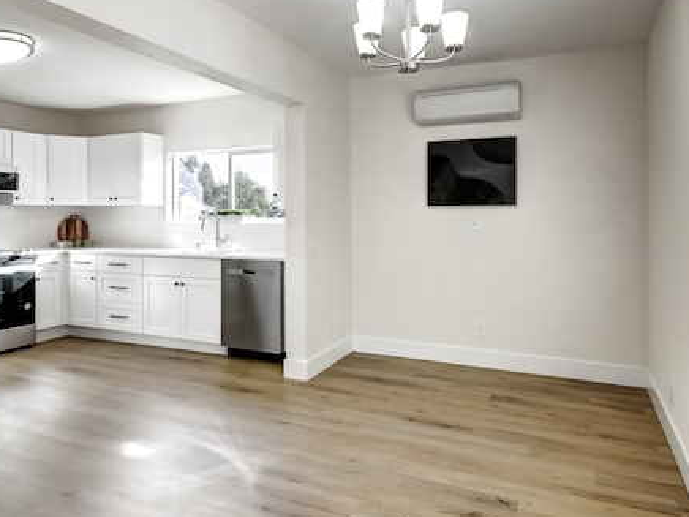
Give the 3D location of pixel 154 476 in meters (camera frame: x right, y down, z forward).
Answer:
(-0.96, 1.10, 2.66)

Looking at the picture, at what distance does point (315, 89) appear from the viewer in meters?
4.18

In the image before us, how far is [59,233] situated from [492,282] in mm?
5103

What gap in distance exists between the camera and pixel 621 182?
3986 mm

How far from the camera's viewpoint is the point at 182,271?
16.7 ft

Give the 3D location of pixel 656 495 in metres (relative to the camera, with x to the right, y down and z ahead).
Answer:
(1.44, 1.09, 2.49)

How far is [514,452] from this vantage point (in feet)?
9.65

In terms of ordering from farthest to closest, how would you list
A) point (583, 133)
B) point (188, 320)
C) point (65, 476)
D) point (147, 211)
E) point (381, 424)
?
1. point (147, 211)
2. point (188, 320)
3. point (583, 133)
4. point (381, 424)
5. point (65, 476)

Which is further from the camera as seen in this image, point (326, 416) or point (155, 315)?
point (155, 315)

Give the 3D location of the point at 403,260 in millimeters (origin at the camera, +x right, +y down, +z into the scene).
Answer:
(539, 6, 4748)

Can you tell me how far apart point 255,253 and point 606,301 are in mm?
3135

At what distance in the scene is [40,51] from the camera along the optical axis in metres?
3.82

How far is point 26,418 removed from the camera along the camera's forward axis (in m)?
3.40

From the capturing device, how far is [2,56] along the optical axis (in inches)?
140

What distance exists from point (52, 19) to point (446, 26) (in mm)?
1796

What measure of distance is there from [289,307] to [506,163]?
7.08 feet

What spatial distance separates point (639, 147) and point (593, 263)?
94 centimetres

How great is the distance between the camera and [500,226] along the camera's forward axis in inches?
173

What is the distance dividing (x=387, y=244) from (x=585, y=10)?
2413mm

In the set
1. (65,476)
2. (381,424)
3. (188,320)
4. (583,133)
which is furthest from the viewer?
(188,320)

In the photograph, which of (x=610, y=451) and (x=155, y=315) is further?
(x=155, y=315)

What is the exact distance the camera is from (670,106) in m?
2.90

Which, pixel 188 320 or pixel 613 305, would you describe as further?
pixel 188 320
